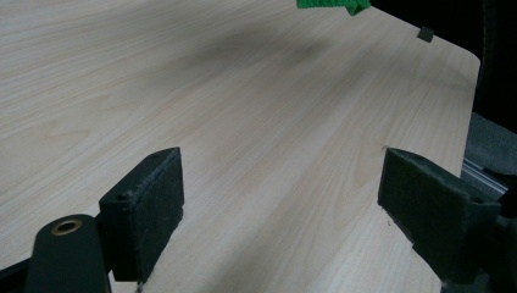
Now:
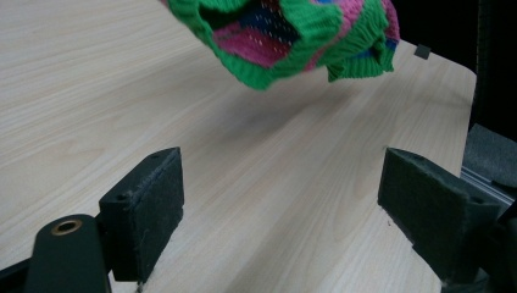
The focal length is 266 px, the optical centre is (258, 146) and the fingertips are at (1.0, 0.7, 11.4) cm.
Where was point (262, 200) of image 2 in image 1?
[260, 187]
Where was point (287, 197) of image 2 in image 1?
[286, 183]
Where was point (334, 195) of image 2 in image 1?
[334, 182]
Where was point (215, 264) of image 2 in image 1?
[209, 253]
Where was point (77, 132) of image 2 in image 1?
[60, 112]
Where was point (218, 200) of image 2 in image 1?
[214, 186]
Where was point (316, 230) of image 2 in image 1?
[316, 218]
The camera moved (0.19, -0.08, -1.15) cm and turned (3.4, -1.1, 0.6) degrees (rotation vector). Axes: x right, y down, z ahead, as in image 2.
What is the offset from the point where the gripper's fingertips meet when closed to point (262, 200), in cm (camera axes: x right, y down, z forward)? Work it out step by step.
In image 1: (260, 187)
Lens distortion: small
Corrected for the turn = (260, 187) rotated by (-3.4, 1.1, -0.6) degrees = (266, 203)
Disparity in x = 266 − 262 = 4 px, too small to triangulate
Depth ≈ 18.7 cm
Right of the camera = (x − centre x) × depth ÷ focal length = (262 − 258) × 18.7 ÷ 266 = 0.3 cm
Down from the camera = (y − centre y) × depth ÷ focal length = (200 − 146) × 18.7 ÷ 266 = 3.8 cm
From the fingertips = (right, down, depth) − fingertips = (0.3, 3.8, 18.7) − (1.0, 0.7, 11.4) = (-0.7, 3.1, 7.3) cm
Would closing now pinch that exact spot? no
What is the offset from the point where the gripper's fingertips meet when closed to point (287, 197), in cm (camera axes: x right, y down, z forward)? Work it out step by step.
In image 1: (286, 183)
Lens distortion: small
Corrected for the turn = (286, 183) rotated by (-3.4, 1.1, -0.6) degrees = (292, 199)
Disparity in x = 292 − 287 = 5 px, too small to triangulate
Depth ≈ 19.3 cm
Right of the camera = (x − centre x) × depth ÷ focal length = (287 − 258) × 19.3 ÷ 266 = 2.1 cm
Down from the camera = (y − centre y) × depth ÷ focal length = (197 − 146) × 19.3 ÷ 266 = 3.7 cm
From the fingertips = (right, down, depth) − fingertips = (2.1, 3.7, 19.3) − (1.0, 0.7, 11.4) = (1.1, 3.0, 7.9) cm
Would closing now pinch that exact spot? no
